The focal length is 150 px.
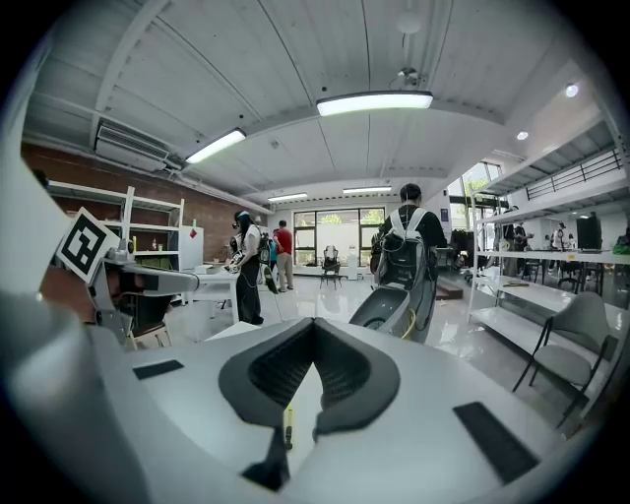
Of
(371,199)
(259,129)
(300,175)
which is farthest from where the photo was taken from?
(371,199)

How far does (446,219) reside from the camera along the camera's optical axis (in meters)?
3.933

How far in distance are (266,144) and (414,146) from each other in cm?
264.8

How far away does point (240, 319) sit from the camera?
1647 millimetres

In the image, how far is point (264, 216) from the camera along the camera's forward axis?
200.58 inches

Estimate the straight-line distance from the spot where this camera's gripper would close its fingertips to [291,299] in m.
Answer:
3.127

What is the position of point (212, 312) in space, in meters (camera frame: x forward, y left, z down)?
(2.127, 1.778, 1.041)

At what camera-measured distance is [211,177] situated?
302.3 centimetres

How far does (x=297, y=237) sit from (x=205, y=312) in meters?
3.582

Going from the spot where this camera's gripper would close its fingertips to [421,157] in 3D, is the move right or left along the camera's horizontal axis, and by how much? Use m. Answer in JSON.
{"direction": "right", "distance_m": 2.112}

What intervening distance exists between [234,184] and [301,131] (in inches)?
102.21

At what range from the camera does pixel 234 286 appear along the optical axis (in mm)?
1476

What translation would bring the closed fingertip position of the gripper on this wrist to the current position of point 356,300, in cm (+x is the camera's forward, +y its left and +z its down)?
(287.9, -84.8, 98.4)

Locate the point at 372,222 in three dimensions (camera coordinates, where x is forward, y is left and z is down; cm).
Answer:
(466.0, -182.7, -93.2)

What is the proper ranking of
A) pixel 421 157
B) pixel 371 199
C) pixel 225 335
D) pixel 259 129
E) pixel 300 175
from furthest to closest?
pixel 371 199 > pixel 300 175 > pixel 421 157 > pixel 259 129 > pixel 225 335

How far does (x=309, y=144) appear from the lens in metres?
2.276

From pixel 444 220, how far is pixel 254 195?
20.141 feet

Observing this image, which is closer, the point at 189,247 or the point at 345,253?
the point at 189,247

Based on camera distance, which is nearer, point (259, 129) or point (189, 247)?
point (259, 129)

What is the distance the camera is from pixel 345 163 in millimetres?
2882

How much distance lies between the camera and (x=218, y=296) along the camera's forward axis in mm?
1442

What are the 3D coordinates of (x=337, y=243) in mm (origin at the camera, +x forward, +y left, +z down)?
(4917, -679, -258)

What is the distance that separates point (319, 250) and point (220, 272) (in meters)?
3.627

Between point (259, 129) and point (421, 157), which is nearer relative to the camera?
point (259, 129)

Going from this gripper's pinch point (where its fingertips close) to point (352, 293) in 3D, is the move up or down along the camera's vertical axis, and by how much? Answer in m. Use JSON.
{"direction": "down", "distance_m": 0.957}

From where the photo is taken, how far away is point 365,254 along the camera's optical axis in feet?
15.698

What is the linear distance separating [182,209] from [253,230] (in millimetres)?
1857
